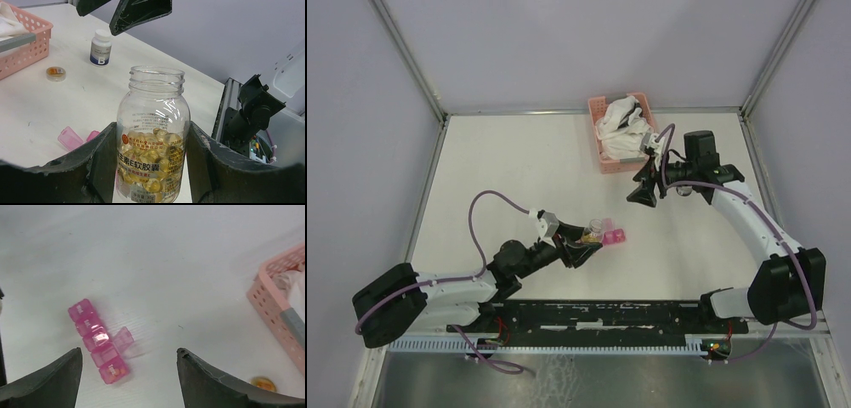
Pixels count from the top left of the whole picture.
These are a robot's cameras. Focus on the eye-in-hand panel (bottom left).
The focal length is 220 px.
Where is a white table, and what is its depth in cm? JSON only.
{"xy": [121, 248], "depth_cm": 40.5}
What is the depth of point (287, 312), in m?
0.25
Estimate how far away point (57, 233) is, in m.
0.43
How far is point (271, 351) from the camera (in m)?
0.32
